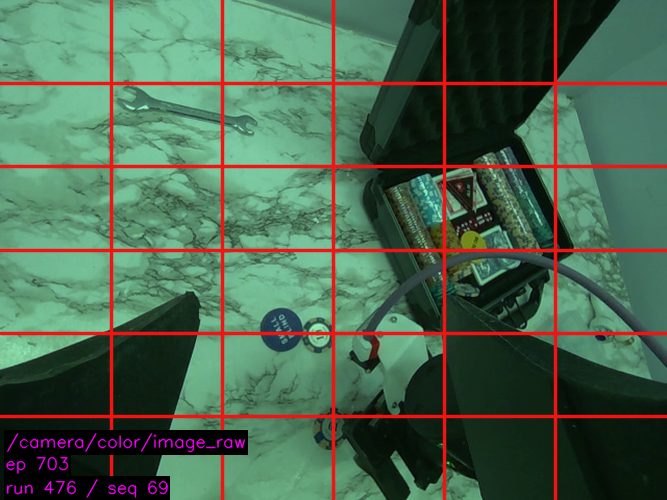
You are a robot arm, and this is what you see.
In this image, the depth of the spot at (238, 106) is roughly 19.7 in.
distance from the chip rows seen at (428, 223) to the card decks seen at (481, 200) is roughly 5.0 in
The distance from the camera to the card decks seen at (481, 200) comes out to 24.2 in.
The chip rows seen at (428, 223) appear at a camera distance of 21.3 in.
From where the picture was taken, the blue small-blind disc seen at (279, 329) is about 17.7 in away.
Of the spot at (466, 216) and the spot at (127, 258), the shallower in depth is the spot at (127, 258).
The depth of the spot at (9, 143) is 15.0 in.
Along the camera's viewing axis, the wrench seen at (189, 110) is 18.5 in out.
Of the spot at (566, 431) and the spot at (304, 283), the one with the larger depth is the spot at (304, 283).
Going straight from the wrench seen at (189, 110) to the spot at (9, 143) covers 6.9 in.
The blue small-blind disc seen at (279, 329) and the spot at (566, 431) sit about 15.6 in from each other.
